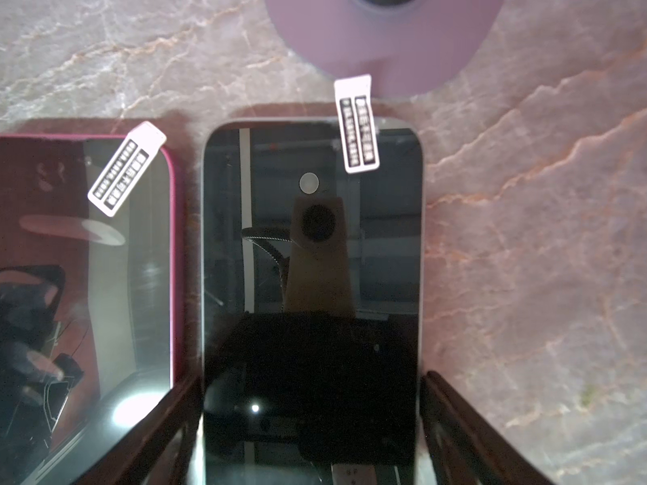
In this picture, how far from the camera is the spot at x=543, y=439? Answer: I'd estimate 10.3 cm.
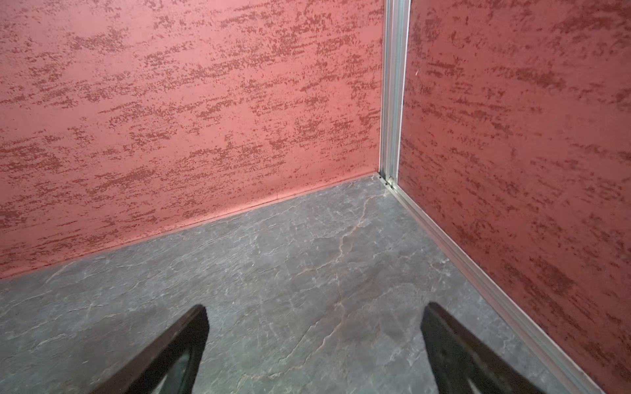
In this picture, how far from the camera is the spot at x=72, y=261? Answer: I'd estimate 45.1 cm.
